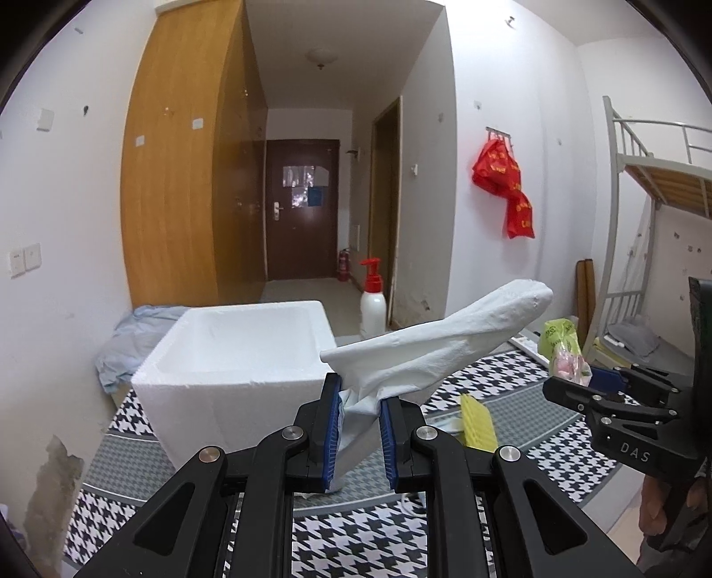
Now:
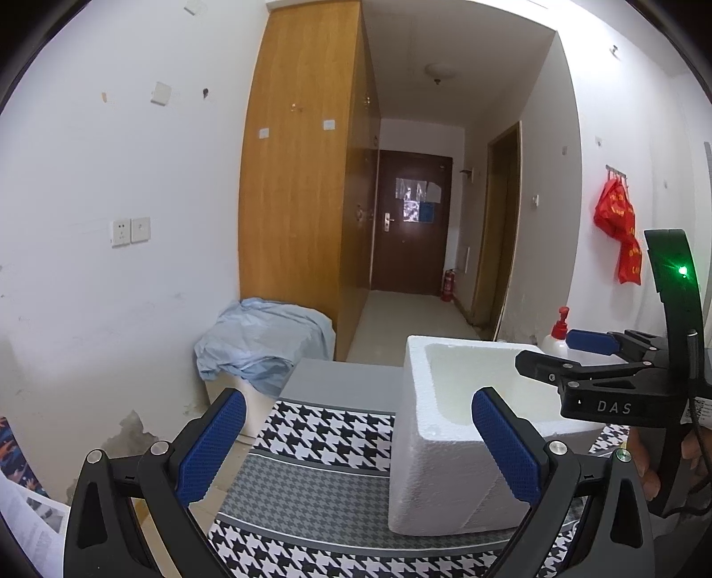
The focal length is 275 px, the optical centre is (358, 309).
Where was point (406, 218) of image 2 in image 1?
[295, 205]
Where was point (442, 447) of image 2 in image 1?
[145, 391]
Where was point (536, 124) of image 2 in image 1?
[415, 96]
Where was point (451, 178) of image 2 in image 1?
[338, 160]
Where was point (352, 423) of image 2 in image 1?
hidden
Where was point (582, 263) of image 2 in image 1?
[463, 223]
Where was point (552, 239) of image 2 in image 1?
[431, 204]
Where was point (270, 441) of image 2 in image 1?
[119, 422]
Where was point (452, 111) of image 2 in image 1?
[338, 94]
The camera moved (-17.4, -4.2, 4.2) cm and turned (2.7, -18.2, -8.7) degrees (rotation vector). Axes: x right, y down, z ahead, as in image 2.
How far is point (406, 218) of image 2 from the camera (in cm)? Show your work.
In image 1: (295, 205)
Lens distortion: too large to triangulate
Depth ≈ 365.2 cm
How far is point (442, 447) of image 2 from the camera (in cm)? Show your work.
In image 1: (145, 391)
Lens distortion: too large to triangulate
Depth ≈ 16.1 cm
